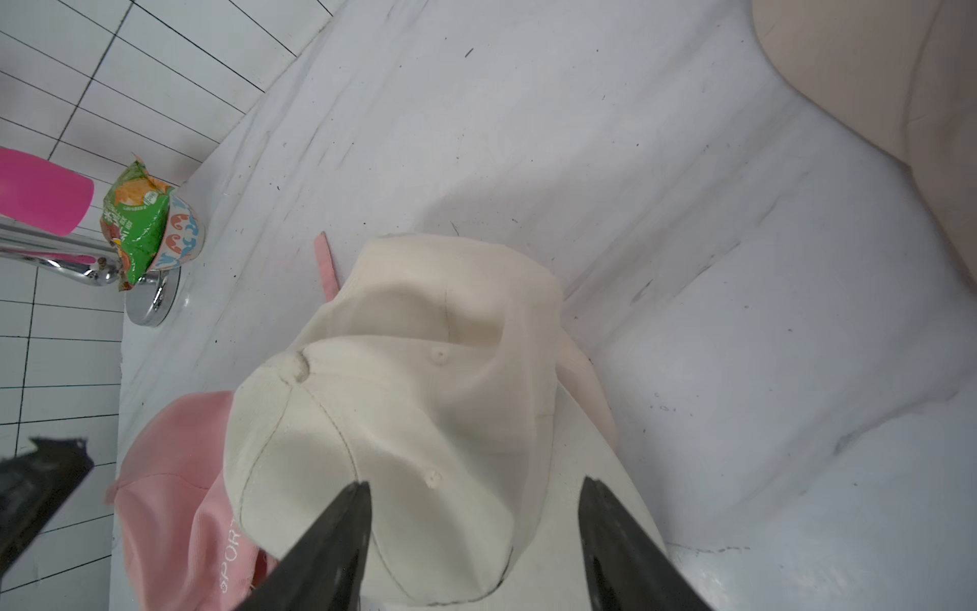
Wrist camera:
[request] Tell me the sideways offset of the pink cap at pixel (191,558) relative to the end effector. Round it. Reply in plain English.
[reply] 7 in left, more or less.
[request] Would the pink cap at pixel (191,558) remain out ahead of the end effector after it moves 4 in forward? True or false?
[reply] false
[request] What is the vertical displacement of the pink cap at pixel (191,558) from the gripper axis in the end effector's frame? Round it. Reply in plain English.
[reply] Estimate: 6 in down.
